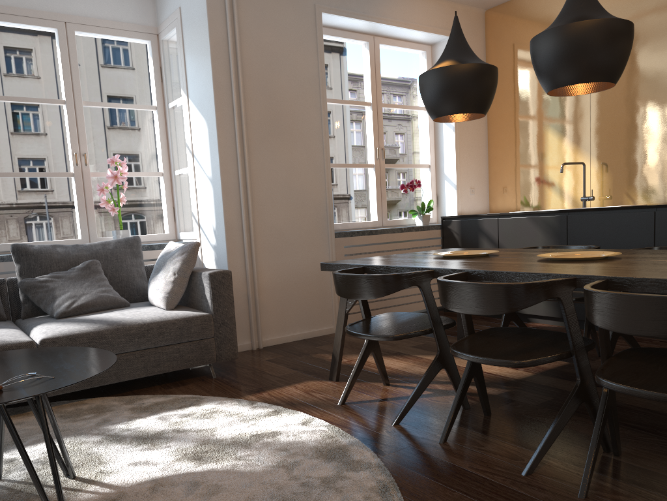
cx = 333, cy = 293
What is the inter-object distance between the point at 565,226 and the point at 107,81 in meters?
53.3

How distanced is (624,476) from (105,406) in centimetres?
244

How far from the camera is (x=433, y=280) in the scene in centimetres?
530

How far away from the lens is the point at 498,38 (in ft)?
17.6

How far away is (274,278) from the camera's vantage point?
4343 millimetres

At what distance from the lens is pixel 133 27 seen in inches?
178

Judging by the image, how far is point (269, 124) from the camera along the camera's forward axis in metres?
4.23

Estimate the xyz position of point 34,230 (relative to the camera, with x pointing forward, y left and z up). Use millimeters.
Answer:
(51335, 26674, 5631)

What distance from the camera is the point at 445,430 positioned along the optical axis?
92.1 inches

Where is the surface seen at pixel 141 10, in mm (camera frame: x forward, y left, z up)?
(4566, 1521, 2241)

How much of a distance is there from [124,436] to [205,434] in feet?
1.24

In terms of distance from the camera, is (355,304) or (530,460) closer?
(530,460)

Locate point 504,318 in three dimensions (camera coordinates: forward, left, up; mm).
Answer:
(3624, -1076, -156)

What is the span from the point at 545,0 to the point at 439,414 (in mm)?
4050

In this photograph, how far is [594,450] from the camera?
1.88m

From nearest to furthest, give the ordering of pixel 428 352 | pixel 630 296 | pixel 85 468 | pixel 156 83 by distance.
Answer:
pixel 630 296 → pixel 85 468 → pixel 428 352 → pixel 156 83

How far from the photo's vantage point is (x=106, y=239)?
453 cm

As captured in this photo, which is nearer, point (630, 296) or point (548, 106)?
point (630, 296)

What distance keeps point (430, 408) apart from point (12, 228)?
185 feet

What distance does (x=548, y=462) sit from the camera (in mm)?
2089

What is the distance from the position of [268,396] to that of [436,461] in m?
1.18

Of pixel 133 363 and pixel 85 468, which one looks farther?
pixel 133 363

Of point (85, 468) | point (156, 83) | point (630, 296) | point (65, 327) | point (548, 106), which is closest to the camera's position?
point (630, 296)
